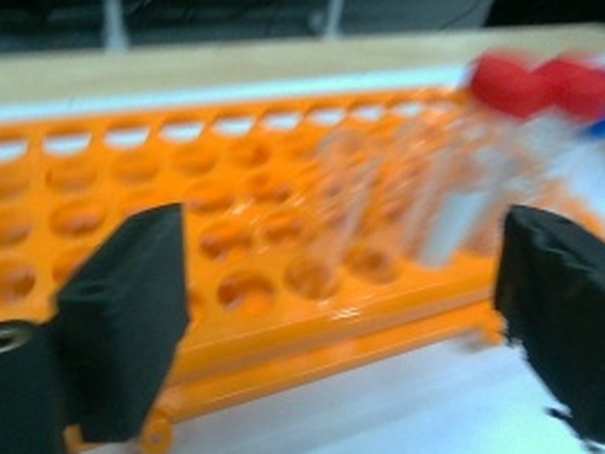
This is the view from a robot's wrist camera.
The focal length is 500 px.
How far back from the lens is pixel 190,37 (centimetres)? Roughly is fine. Digits only. -> 168
Is the distance from the camera to pixel 60,231 greater than the distance to pixel 530,74? Reply YES or NO. -> YES
Who is nearer to the camera, pixel 220,261 or pixel 327,46? -> pixel 220,261
Say how far pixel 220,261 is from pixel 530,74. Measure in centimetres. Roughly is fine. Digits only. -> 11
Give the 3D distance separating pixel 327,46 and pixel 393,398. Measure in centimetres. Roughly is fine. Digits only. -> 34
What's the depth to pixel 546,452 (centimetres)? Roughly is fine. Digits only. -> 18
depth from camera for pixel 393,398
Measure in centimetres. Roughly is fine. Digits only. -> 19
